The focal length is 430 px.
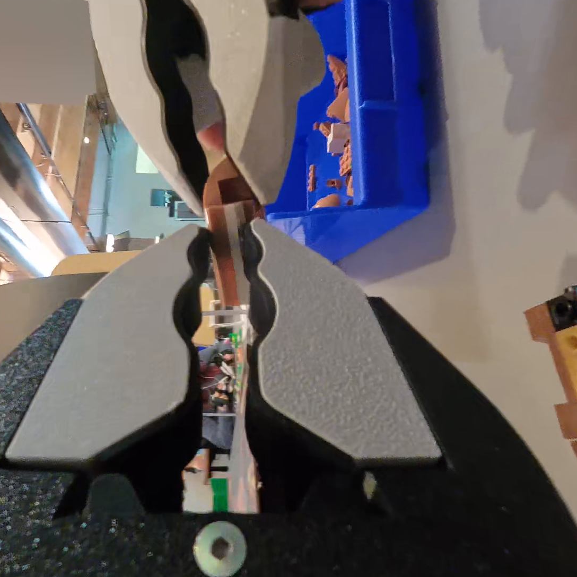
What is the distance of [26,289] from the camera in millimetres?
644

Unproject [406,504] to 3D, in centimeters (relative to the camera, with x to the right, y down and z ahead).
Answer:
(1.5, 2.9, 6.3)

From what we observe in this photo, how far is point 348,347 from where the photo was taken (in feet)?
0.282

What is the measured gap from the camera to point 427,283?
0.913 ft

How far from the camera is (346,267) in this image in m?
0.412

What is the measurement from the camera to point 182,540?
0.169 ft

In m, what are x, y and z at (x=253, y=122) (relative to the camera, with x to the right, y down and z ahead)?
(-0.011, -0.050, 0.125)

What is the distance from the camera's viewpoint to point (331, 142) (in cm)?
39.9

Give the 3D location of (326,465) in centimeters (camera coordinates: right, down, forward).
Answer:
(0.5, 2.6, 6.8)

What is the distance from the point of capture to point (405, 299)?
30.4 centimetres

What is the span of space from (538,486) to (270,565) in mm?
41

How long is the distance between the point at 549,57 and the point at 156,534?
0.224 m

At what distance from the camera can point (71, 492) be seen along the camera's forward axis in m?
0.059

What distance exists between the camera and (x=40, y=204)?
4.143 meters
